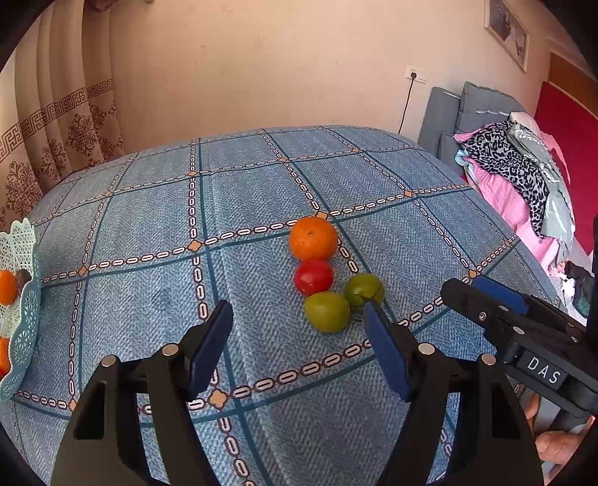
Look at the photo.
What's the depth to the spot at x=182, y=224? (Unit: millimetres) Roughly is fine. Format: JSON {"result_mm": 206}
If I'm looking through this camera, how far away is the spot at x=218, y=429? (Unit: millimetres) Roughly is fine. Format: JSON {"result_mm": 98}
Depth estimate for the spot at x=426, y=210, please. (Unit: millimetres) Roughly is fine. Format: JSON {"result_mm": 250}
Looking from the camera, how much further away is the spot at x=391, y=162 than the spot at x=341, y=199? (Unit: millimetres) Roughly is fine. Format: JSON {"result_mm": 66}
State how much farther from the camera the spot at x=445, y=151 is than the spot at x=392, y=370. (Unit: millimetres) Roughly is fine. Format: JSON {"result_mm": 1033}
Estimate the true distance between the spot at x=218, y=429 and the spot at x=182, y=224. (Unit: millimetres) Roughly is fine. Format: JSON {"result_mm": 181}
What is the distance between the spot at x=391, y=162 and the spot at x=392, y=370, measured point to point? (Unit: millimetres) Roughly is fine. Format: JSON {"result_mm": 323}
